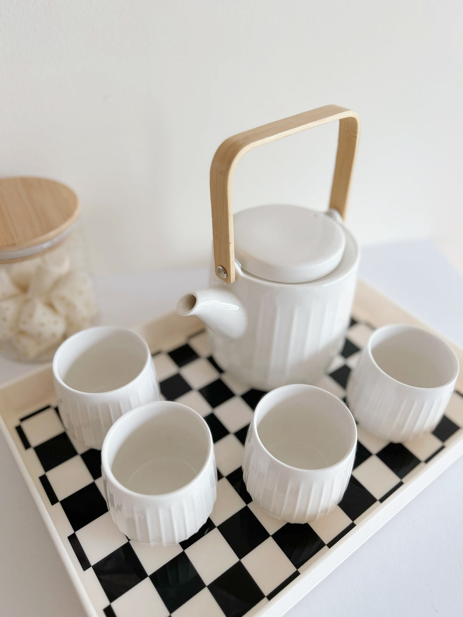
Would the white ceramic cup at pixel (159,472) make it through a 4.1cm-wide passage?
[1] Yes
[2] No
2
Tell me how wide the bamboo teapot handle is.
[1] 26cm
[2] 6cm
[3] 12cm
[4] 55cm
3
Which is largest, the white porcelain teapot or the teapot lid at pixel (287,243)?
[1] the white porcelain teapot
[2] the teapot lid
1
